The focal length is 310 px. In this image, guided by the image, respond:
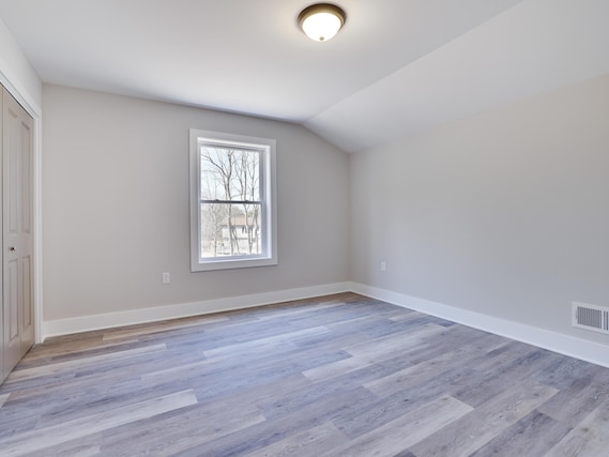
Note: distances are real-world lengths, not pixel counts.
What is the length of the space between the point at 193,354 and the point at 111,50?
249 cm

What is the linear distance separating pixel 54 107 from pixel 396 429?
385 centimetres

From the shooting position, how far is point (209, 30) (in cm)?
218

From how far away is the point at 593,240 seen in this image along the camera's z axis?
2.38 metres

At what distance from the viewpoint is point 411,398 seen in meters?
1.90

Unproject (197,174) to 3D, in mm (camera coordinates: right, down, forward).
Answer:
(-1252, -625, 3609)

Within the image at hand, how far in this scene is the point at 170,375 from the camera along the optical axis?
2187 mm

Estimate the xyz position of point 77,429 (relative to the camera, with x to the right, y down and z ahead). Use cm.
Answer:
(-119, 105, 161)

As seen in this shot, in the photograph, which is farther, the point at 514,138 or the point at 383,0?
the point at 514,138

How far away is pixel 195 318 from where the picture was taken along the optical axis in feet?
11.3

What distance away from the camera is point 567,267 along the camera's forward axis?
2.51 m

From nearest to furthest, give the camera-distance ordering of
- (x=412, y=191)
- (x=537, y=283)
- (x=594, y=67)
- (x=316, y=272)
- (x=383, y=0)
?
(x=383, y=0)
(x=594, y=67)
(x=537, y=283)
(x=412, y=191)
(x=316, y=272)

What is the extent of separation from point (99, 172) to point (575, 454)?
4.07m

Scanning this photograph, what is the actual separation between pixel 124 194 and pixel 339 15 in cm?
265

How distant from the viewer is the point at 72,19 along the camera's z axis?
80.6 inches

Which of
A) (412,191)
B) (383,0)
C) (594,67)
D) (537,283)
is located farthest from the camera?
(412,191)

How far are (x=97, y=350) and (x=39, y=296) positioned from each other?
2.57ft

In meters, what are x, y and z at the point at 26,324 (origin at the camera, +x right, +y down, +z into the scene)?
(-2.30, 0.80, 2.54)

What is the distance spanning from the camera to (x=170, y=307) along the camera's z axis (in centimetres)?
345

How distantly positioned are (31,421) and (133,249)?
1.83 m

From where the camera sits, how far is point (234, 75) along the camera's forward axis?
2.83 meters

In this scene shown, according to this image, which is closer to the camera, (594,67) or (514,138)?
(594,67)
